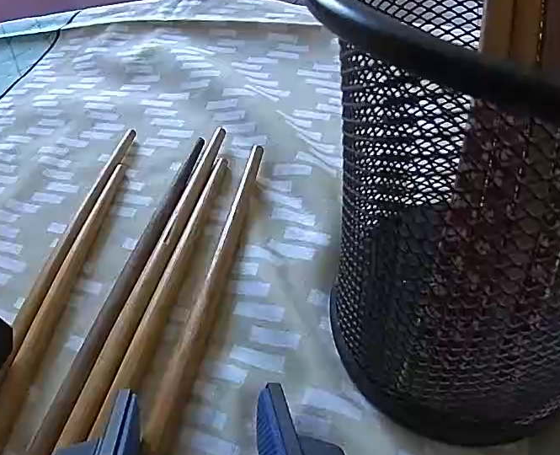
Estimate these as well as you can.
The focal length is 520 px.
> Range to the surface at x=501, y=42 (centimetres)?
10.0 centimetres.
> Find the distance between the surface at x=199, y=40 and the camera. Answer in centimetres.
26.9 centimetres.
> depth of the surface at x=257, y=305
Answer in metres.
0.150 metres.
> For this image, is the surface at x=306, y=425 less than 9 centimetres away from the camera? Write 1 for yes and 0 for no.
0
